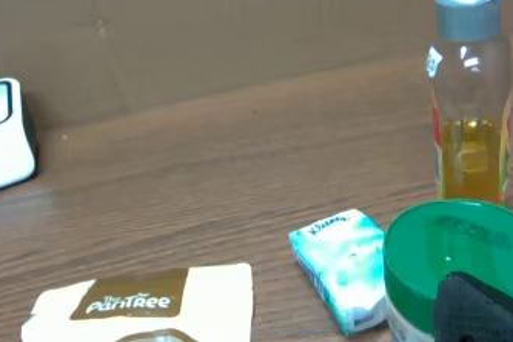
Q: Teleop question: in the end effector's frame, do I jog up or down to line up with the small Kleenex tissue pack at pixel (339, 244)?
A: down
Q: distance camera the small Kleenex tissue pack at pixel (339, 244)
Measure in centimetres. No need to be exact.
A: 31
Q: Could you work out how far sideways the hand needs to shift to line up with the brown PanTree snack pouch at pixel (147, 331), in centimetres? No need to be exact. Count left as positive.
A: +3
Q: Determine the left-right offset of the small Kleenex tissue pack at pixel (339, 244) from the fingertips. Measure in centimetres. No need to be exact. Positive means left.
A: -9
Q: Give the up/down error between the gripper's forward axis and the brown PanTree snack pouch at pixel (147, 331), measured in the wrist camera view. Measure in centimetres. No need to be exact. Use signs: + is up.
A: -16
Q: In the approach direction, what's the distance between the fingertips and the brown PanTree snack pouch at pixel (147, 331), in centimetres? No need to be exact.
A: 14
